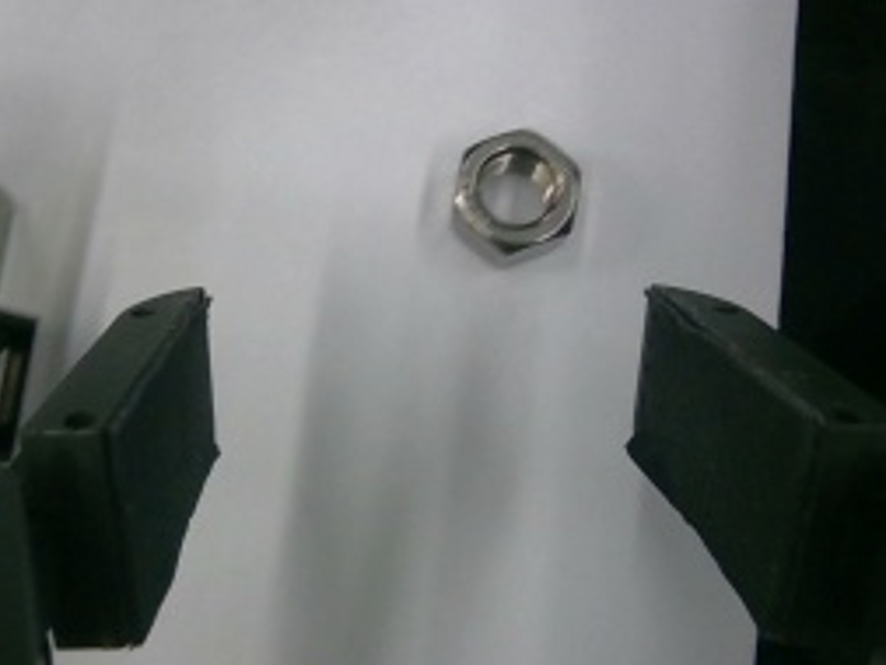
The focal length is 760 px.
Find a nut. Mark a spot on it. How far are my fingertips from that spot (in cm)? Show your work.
Where the fingertips would meet: pixel (432, 337), depth ≈ 11.4 cm
Nut: pixel (520, 155), depth ≈ 13.6 cm
Ahead = object depth − fingertip depth = 13.6 − 11.4 = 2.2 cm
Right of the fingertips ≈ 1.8 cm
Down from the fingertips ≈ -3.1 cm
Distance = √(ahead² + right² + down²) = √(2.2² + 1.8² + (-3.1)²) = 4.2 cm
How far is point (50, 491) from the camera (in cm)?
6.8
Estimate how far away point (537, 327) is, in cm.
14.1
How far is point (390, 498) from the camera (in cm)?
13.7
